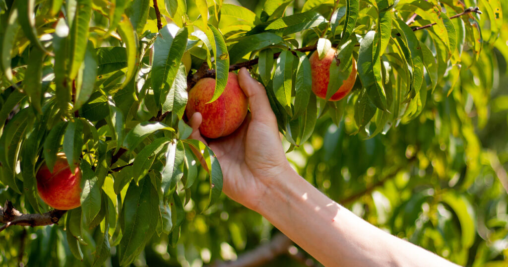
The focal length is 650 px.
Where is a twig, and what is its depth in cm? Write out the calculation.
Position in the image: (254, 61)
Edges: (187, 80), (479, 11)
Apparent size = √((479 − 187)² + (80 − 11)²) = 300 px
Real size ≈ 37.0 cm
Depth = focal length × real size / apparent size = 650 × 37.0 / 300 = 80.2 cm
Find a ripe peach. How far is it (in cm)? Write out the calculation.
Position in the image: (218, 108)
Edges: (190, 89), (241, 121)
Apparent size = √((241 − 190)² + (121 − 89)²) = 60 px
Real size ≈ 7.6 cm
Depth = focal length × real size / apparent size = 650 × 7.6 / 60 = 82.3 cm
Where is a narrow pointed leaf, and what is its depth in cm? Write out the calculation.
Position in the image: (138, 220)
Edges: (126, 264), (148, 177)
Apparent size = √((148 − 126)² + (264 − 177)²) = 90 px
Real size ≈ 9.5 cm
Depth = focal length × real size / apparent size = 650 × 9.5 / 90 = 68.6 cm
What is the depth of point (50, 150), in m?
0.66
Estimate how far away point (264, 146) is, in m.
0.84
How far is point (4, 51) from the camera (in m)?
0.54
